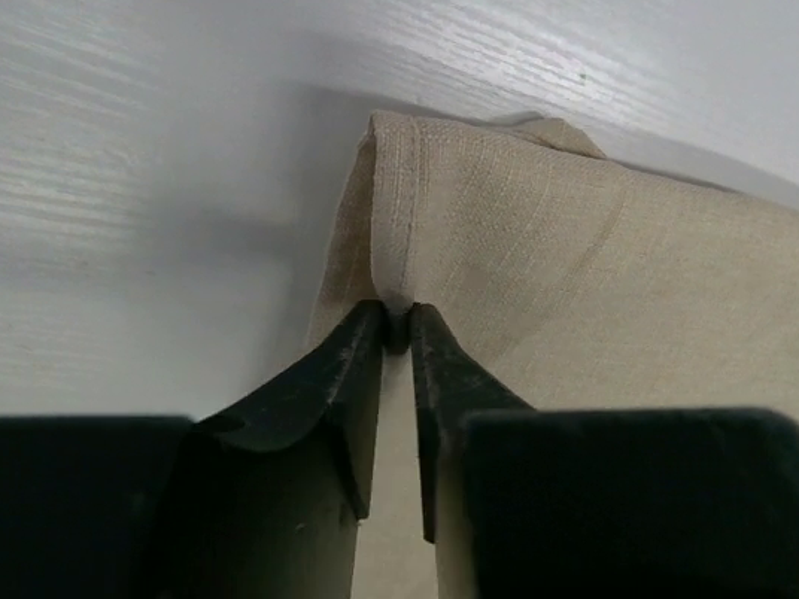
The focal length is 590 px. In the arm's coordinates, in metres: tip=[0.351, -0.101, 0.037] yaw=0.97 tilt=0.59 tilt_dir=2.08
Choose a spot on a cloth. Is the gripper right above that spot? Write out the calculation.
Cloth: pixel (604, 285)
Where the gripper would land: (390, 304)
Gap right in the picture ~ 0.074 m
Gap up in the picture ~ -0.010 m (measured in the arm's xy plane; from this camera angle, the point appears above the landing spot)
Picture right, in the arm's axes = (cos(yaw), sin(yaw)) = (cos(0.97), sin(0.97)) = (0.565, 0.825)
Picture up, in the arm's axes = (-sin(yaw), cos(yaw)) = (-0.825, 0.565)
Move = gap right * picture right + gap up * picture up = 0.074 * (0.565, 0.825) + (-0.010) * (-0.825, 0.565) = (0.050, 0.055) m
Target = tip + move = (0.351, -0.101) + (0.050, 0.055) = (0.401, -0.046) m
Length of the move = sqrt(0.050**2 + 0.055**2) = 0.074 m
Lined up (within 0.02 m)? 0.074 >= 0.02, so no
